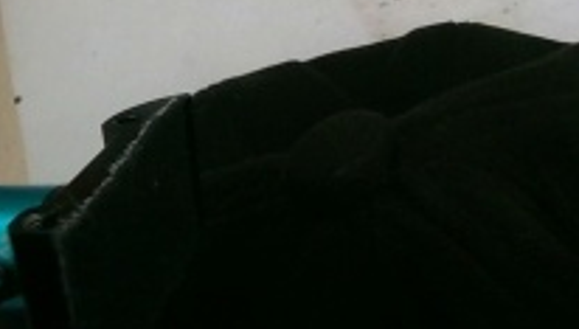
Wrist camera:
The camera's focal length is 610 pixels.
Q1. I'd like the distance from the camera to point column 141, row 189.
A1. About 8.5 cm from the camera.

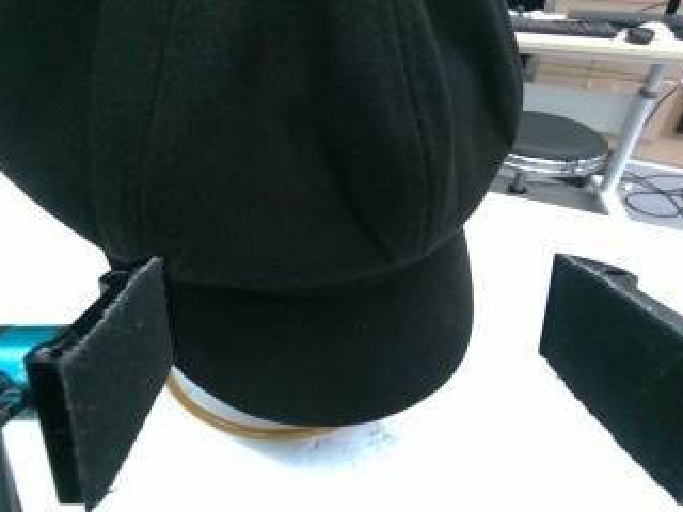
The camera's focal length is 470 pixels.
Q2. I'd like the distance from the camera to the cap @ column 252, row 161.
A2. About 13.0 cm from the camera.

